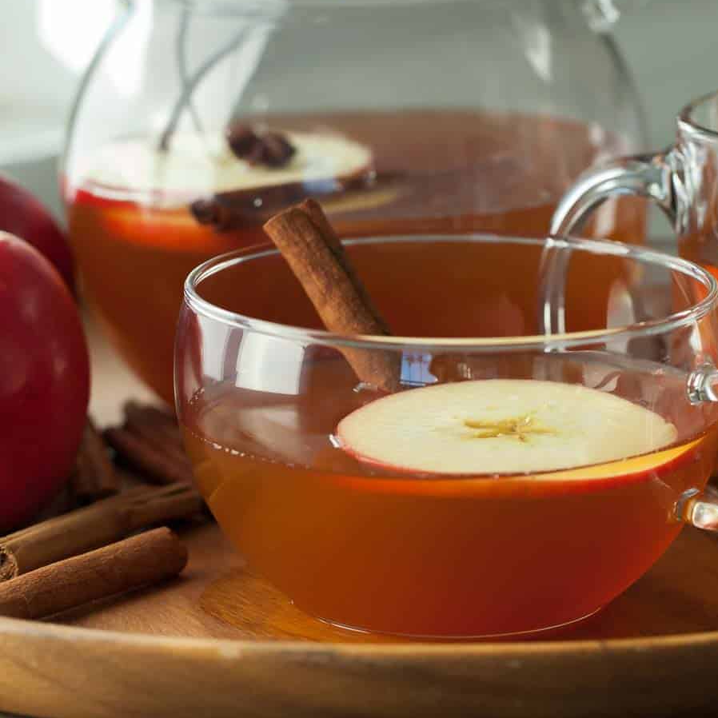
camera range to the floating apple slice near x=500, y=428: 0.54 m
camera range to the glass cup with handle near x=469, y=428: 0.54 m
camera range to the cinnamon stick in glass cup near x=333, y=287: 0.60 m
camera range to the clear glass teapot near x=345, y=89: 0.69 m
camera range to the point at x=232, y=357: 0.56 m
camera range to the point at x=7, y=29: 1.01 m
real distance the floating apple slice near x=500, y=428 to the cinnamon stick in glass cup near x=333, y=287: 0.07 m
